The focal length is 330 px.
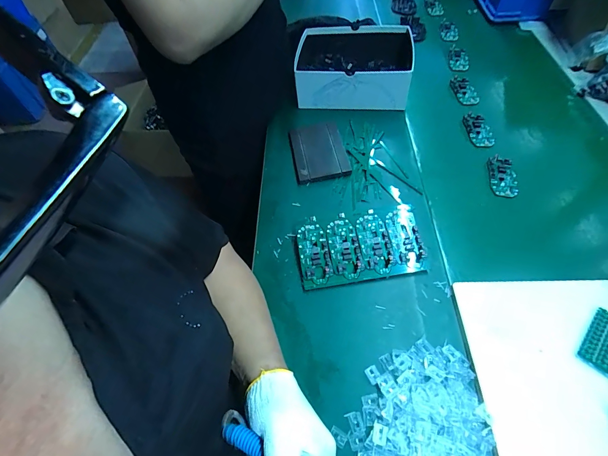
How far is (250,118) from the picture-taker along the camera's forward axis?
2.061 ft

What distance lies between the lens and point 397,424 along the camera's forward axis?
37.7 centimetres

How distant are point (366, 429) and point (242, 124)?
1.741 ft

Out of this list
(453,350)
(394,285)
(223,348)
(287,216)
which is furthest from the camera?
(287,216)

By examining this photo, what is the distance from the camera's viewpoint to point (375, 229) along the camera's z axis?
0.51 meters

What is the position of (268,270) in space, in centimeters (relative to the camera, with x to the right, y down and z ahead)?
(-5.4, 6.5, 50.8)

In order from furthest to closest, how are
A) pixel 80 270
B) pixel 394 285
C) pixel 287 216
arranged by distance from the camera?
pixel 287 216, pixel 394 285, pixel 80 270

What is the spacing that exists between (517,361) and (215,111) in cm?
59.3

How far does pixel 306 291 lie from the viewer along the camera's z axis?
1.596ft

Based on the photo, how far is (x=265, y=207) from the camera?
57.8 centimetres

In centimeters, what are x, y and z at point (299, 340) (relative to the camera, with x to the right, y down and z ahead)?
(-0.7, 15.4, 45.0)

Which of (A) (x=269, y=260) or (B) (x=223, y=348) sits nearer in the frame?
(B) (x=223, y=348)

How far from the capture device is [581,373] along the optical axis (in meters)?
0.40

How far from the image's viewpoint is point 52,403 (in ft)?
0.58

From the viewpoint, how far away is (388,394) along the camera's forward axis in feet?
1.30

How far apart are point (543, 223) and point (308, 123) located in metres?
0.69

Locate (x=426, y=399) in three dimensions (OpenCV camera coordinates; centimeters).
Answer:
(14.4, 20.1, 38.5)

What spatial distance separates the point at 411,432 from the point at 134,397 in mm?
303

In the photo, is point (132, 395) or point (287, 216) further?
point (287, 216)

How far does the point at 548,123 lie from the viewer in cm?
83.7

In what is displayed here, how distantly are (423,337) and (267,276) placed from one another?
236 millimetres

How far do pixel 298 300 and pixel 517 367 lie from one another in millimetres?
290
